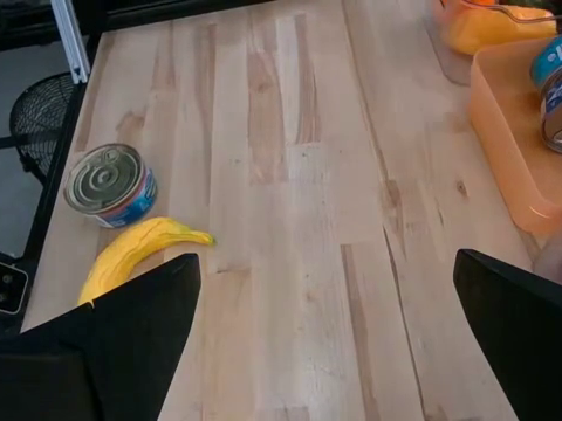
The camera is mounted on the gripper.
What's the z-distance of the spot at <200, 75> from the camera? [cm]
about 51.7 centimetres
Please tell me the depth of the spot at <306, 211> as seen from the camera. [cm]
about 38.9 centimetres
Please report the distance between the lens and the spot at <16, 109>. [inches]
about 41.8 inches
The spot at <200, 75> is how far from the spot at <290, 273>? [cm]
about 31.1 centimetres
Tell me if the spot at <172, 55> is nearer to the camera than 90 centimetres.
yes
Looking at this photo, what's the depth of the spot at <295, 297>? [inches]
about 13.7 inches
